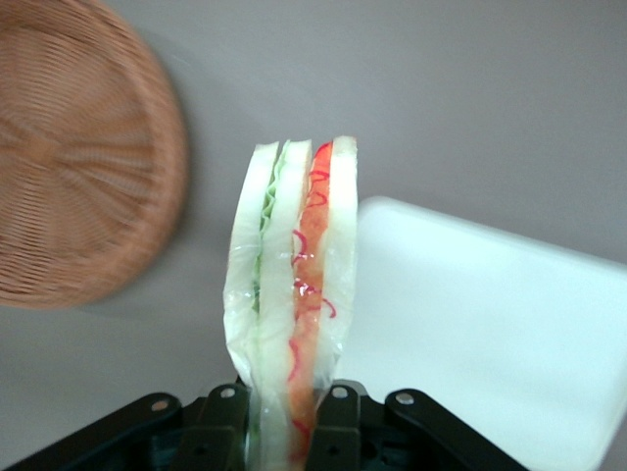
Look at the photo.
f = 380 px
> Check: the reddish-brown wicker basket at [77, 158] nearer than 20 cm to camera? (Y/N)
N
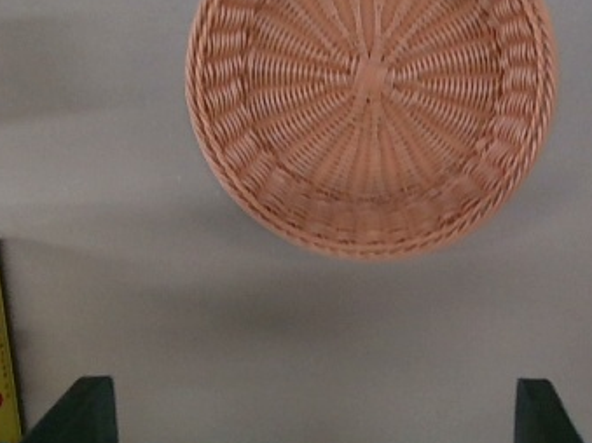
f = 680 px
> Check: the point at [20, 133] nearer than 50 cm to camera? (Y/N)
N
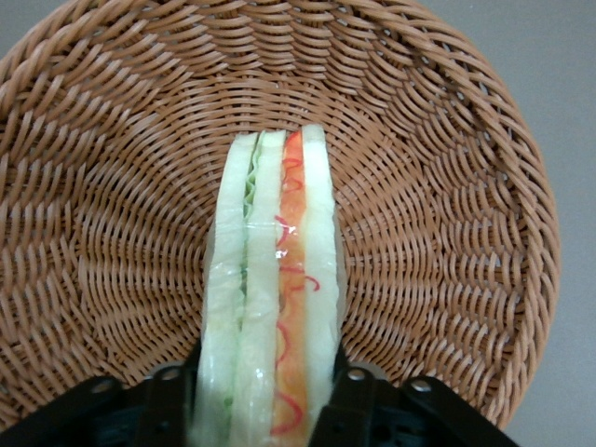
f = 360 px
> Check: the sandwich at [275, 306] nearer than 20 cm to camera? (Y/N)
Y
